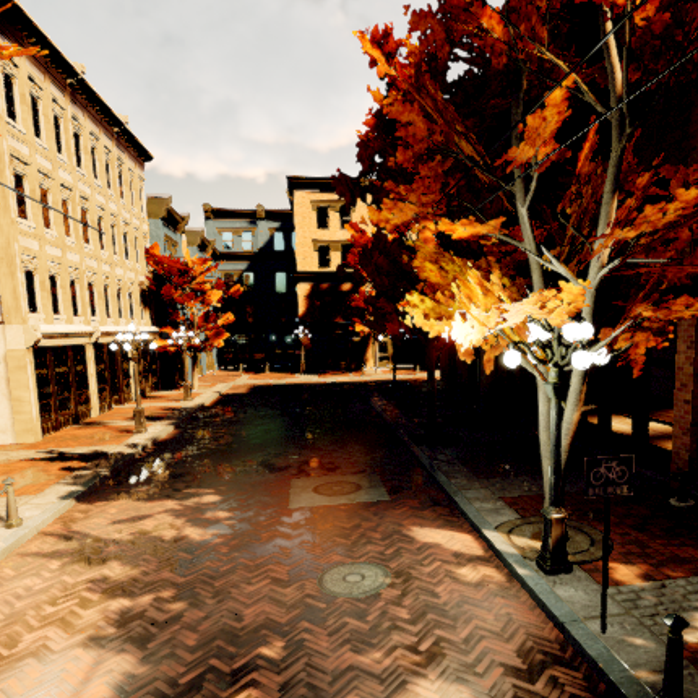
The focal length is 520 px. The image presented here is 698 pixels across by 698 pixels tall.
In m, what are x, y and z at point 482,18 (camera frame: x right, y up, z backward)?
(1.84, 4.40, -7.24)

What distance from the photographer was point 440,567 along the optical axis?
7343 millimetres

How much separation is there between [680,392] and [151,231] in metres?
30.1

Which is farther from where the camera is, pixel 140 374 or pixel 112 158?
pixel 140 374

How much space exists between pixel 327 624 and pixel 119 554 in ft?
13.9

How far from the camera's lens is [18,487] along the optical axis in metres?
12.5

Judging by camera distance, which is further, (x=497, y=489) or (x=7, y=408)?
(x=7, y=408)

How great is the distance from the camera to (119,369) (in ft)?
85.3

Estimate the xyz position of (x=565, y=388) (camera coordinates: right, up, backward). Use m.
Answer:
(2.87, -0.53, -6.55)

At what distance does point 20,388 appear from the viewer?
17.5 metres

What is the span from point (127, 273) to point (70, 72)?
9.13 metres

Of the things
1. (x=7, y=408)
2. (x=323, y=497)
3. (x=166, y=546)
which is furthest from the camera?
(x=7, y=408)

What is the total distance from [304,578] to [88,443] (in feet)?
40.6

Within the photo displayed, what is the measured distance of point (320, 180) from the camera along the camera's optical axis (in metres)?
41.8

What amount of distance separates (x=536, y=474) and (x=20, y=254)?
16.8m

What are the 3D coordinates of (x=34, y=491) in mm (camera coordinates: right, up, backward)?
(-6882, -3215, -12140)

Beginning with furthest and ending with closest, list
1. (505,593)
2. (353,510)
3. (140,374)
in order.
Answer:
(140,374) > (353,510) > (505,593)

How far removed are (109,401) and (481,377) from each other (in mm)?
16433

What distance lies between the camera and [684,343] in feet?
31.6

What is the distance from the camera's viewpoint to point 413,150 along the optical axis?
9.27 m

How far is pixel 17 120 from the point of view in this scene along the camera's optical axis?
61.6 ft

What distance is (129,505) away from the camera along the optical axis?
36.4 feet

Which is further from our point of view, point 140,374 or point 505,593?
point 140,374
